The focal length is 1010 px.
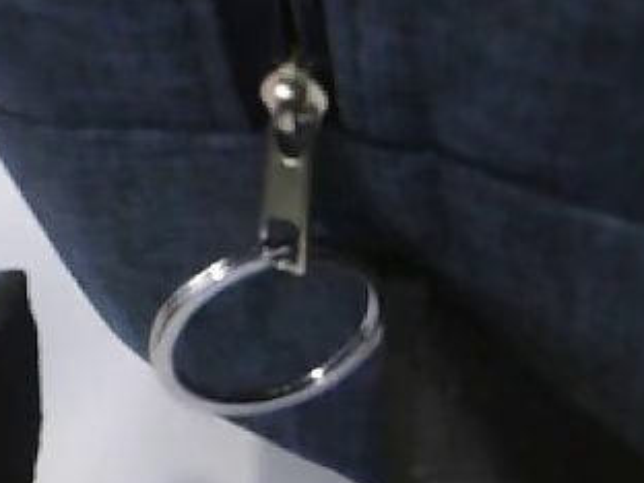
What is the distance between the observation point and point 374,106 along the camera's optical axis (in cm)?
10.0

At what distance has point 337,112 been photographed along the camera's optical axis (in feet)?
0.339

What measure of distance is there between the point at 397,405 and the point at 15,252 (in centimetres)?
13.5

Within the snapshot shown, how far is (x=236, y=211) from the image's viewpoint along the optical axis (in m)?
0.117

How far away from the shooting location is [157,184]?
117mm

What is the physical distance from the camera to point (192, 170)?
0.114 m

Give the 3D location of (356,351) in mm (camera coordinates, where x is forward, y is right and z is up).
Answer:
(130, 4, -14)

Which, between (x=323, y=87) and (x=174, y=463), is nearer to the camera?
(x=323, y=87)

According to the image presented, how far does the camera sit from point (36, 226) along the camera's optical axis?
0.225 m

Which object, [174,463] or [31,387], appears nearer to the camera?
[31,387]

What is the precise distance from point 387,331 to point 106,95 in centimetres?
4.0

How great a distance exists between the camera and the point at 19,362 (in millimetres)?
106

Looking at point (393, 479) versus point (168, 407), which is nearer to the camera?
point (393, 479)

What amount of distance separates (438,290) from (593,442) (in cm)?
3.0

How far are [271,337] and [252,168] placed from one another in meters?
0.028

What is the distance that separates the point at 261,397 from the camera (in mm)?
138

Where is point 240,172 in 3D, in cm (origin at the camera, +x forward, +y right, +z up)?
(11.3, -0.9, 0.8)

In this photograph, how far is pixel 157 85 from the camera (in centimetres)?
10.7

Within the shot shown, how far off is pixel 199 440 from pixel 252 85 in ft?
0.325

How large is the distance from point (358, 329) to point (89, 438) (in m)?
0.084

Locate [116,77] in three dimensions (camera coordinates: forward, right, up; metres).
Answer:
(0.107, -0.022, 0.018)
